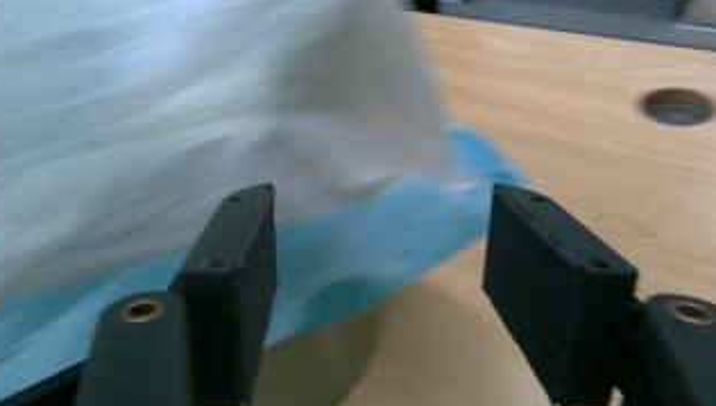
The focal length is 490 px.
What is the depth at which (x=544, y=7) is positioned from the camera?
71.34 inches

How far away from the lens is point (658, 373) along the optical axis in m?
0.06

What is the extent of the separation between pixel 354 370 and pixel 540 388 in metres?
0.09

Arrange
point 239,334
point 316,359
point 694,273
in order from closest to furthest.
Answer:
point 239,334 → point 316,359 → point 694,273

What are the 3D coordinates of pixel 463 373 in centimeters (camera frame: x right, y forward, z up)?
(5.5, 26.0, -8.9)

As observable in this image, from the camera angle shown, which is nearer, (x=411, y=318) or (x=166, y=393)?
(x=166, y=393)

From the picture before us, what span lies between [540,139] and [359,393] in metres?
0.23

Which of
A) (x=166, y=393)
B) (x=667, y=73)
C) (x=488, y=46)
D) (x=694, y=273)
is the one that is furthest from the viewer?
(x=488, y=46)

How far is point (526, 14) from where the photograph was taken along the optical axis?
1809 mm

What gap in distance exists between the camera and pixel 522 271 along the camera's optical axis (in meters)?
0.09

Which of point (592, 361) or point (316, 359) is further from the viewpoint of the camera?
point (316, 359)

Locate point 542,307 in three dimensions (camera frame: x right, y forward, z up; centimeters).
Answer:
(3.0, 8.2, -1.7)

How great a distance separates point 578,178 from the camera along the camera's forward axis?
0.34m

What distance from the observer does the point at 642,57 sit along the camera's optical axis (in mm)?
426

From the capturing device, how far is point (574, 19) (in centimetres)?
170.4

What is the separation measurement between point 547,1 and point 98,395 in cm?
202.5

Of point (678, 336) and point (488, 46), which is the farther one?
point (488, 46)

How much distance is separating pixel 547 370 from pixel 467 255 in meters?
0.23

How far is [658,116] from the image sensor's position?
373 millimetres

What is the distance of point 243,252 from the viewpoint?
0.247 feet

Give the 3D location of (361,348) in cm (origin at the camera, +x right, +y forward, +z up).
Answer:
(0.2, 26.7, -7.8)

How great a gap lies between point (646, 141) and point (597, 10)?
159.7 centimetres

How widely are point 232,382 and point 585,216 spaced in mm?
293
